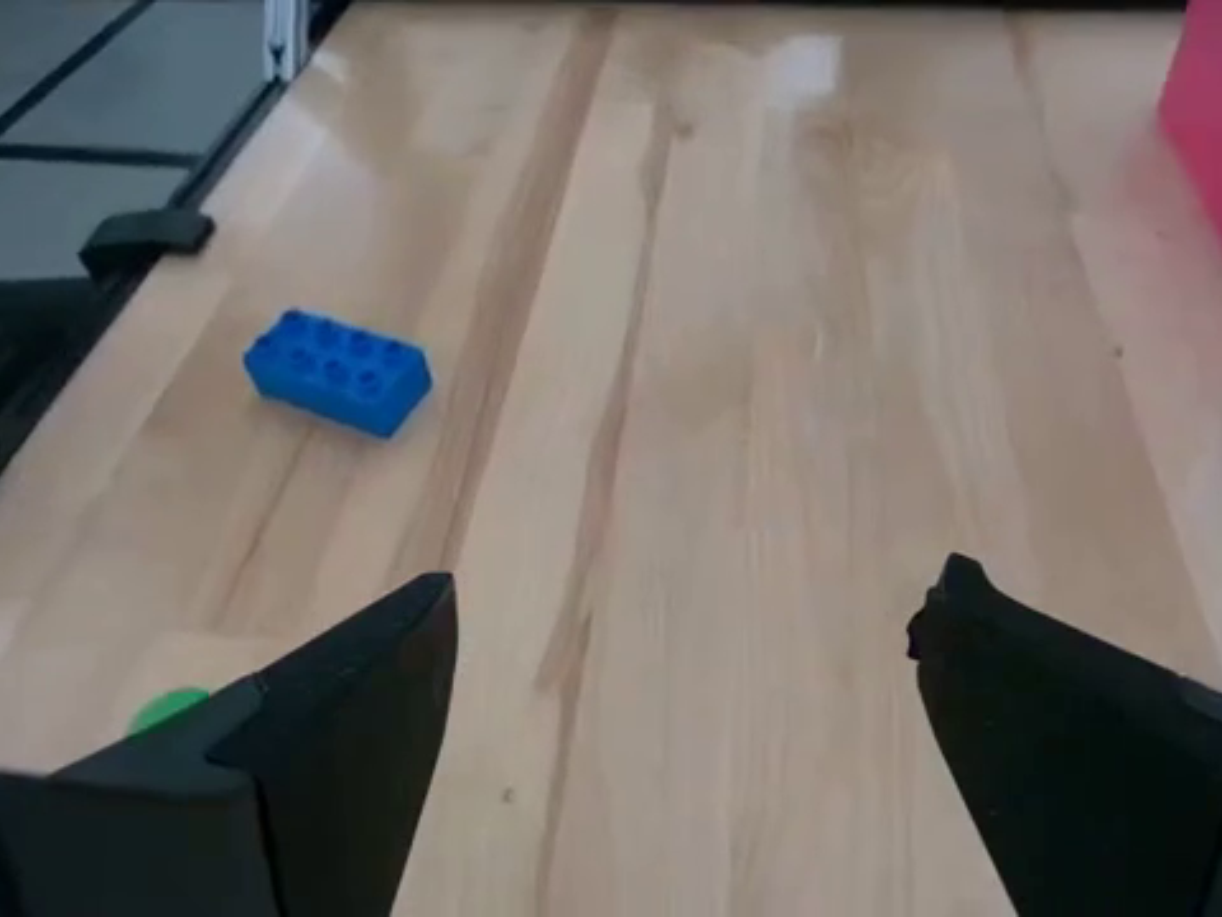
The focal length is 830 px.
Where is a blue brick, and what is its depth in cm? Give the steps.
Location: (327, 368)
Endpoints: (257, 341), (420, 399)
Span in pixels = √((420 - 257)² + (399 - 341)²) = 173 px
True span ≈ 6.6 cm
Distance = focal length × true span / span in pixels = 830 × 6.6 / 173 = 31.7 cm
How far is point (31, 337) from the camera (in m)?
0.333
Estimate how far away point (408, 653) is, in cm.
8.6
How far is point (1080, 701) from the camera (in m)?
0.073
